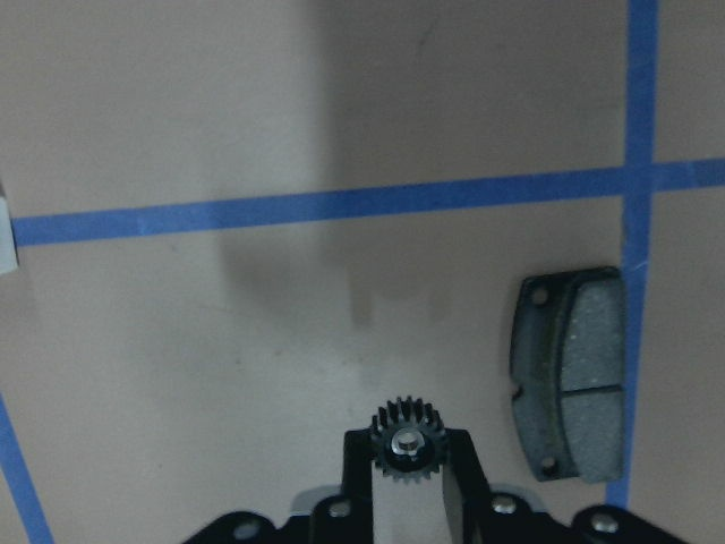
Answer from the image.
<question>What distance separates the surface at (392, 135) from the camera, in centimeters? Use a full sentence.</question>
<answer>The surface at (392, 135) has a depth from the camera of 17.3cm.</answer>
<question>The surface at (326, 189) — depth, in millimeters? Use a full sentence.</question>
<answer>The estimated depth of the surface at (326, 189) from the camera is 178mm.</answer>
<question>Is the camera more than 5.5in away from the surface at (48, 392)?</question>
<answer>Yes.</answer>
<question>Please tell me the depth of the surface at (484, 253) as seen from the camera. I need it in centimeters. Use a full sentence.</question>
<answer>The surface at (484, 253) lies at roughly 18.7cm from the camera.</answer>
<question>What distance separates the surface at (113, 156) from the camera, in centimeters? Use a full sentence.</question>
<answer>The distance between the lens and the surface at (113, 156) is 17.1cm.</answer>
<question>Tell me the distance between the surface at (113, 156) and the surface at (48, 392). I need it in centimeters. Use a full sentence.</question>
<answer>The segment joining the surface at (113, 156) and the surface at (48, 392) has a length of 9.4cm.</answer>
